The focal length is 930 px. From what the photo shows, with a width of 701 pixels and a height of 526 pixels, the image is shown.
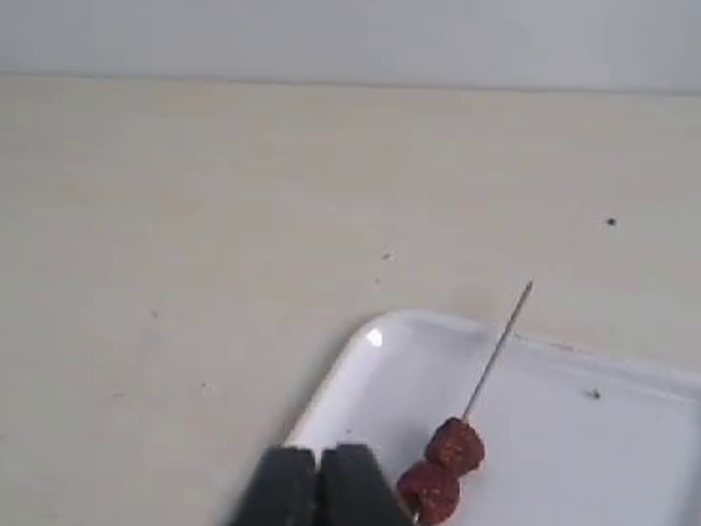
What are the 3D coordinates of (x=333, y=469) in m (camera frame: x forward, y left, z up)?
(0.108, 0.002, -0.024)

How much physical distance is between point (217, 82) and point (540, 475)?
1.444 ft

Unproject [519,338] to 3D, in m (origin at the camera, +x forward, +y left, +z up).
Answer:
(0.474, -0.084, -0.038)

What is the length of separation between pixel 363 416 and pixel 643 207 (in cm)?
19.4

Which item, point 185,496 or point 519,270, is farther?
point 519,270

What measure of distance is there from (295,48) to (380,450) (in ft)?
1.111

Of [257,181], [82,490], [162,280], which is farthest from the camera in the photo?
[257,181]

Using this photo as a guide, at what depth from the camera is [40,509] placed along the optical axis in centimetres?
48.4

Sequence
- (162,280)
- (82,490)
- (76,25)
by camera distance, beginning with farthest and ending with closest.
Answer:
(76,25), (162,280), (82,490)

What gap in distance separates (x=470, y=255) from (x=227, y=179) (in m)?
0.199

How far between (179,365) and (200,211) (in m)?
0.135

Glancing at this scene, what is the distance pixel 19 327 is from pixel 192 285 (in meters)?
0.118

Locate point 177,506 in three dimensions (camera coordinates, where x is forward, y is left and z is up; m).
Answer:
(0.463, 0.086, -0.121)

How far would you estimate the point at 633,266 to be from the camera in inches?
19.50

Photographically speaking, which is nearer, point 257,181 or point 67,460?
point 67,460

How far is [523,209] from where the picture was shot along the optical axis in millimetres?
546

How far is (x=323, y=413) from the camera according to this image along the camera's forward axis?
47.0 cm

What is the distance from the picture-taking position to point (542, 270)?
1.670 feet

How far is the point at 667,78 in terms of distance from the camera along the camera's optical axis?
0.573 m

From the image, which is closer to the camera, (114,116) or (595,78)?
(595,78)

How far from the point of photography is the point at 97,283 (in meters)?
0.602

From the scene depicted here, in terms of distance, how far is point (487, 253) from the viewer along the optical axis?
52.9 cm

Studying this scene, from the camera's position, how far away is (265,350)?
0.521 m
